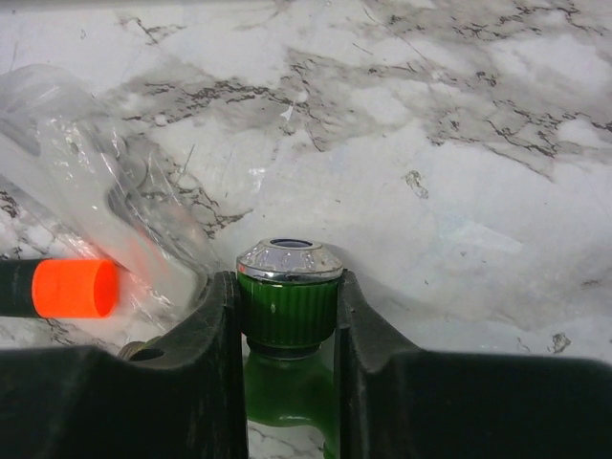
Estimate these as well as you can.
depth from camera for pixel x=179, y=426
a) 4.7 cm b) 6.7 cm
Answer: b)
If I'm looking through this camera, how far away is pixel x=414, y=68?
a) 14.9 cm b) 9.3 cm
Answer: a)
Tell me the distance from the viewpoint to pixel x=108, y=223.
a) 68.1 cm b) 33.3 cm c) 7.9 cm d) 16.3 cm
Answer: d)
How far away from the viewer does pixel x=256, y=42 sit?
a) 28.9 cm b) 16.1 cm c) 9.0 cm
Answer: b)
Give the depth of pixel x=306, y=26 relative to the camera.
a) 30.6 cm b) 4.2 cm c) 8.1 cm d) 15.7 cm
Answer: d)
